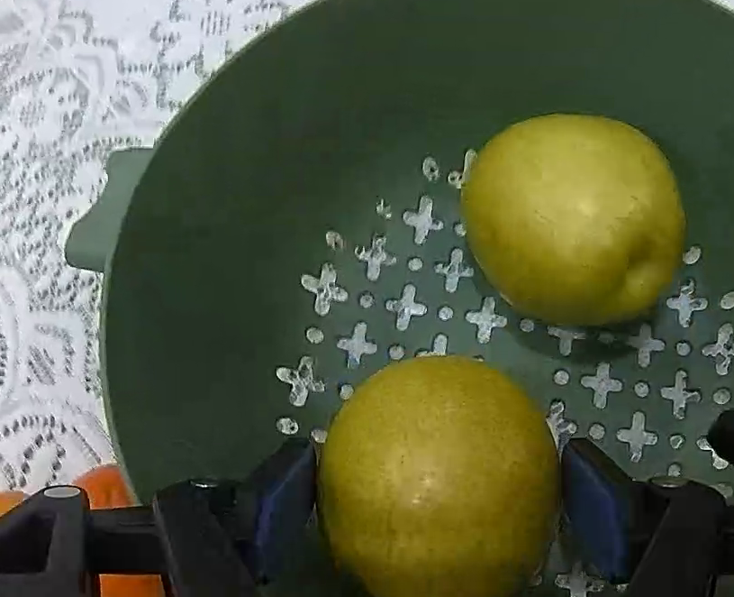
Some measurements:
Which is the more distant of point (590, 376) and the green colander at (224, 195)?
Point (590, 376) is the farther one.
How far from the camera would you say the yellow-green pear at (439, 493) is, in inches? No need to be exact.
I'd estimate 5 in.
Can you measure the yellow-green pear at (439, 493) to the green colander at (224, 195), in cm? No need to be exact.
About 10 cm, straight-line.
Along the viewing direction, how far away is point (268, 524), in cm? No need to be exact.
It's roughly 11 cm from the lens.
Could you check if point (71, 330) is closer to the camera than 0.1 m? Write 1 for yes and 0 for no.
0
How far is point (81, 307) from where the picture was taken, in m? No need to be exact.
Its depth is about 0.24 m.
